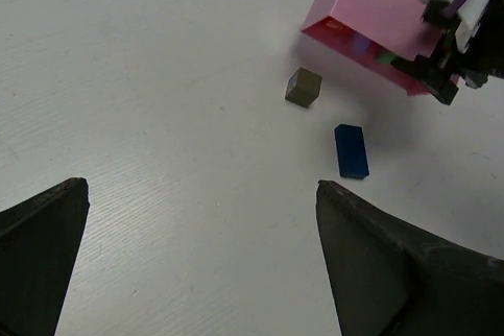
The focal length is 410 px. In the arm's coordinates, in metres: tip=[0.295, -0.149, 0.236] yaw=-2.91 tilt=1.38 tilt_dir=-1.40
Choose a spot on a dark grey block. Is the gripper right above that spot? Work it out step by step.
Dark grey block: at (304, 86)
Going straight down, the gripper lands at: (121, 283)
Error right in the picture ~ 0.170 m
Error up in the picture ~ 0.214 m
Picture right, in the arm's axes = (cos(yaw), sin(yaw)) = (cos(-2.91), sin(-2.91)) = (-0.973, -0.230)
Picture up, in the arm's axes = (-sin(yaw), cos(yaw)) = (0.230, -0.973)
Move = error right * picture right + error up * picture up = 0.170 * (-0.973, -0.230) + 0.214 * (0.230, -0.973) = (-0.116, -0.247) m
New position = tip + move = (0.295, -0.149) + (-0.116, -0.247) = (0.179, -0.396) m
Length of the move = sqrt((-0.116)**2 + (-0.247)**2) = 0.273 m
Lined up (within 0.02 m)? 0.273 >= 0.02, so no
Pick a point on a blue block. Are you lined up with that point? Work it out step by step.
Blue block: at (351, 149)
Going straight down, the gripper lands at: (121, 283)
Error right in the picture ~ 0.231 m
Error up in the picture ~ 0.153 m
Picture right, in the arm's axes = (cos(yaw), sin(yaw)) = (cos(-2.91), sin(-2.91)) = (-0.973, -0.230)
Picture up, in the arm's axes = (-sin(yaw), cos(yaw)) = (0.230, -0.973)
Move = error right * picture right + error up * picture up = 0.231 * (-0.973, -0.230) + 0.153 * (0.230, -0.973) = (-0.190, -0.202) m
New position = tip + move = (0.295, -0.149) + (-0.190, -0.202) = (0.105, -0.351) m
Length of the move = sqrt((-0.190)**2 + (-0.202)**2) = 0.277 m
Lined up (within 0.02 m)? 0.277 >= 0.02, so no
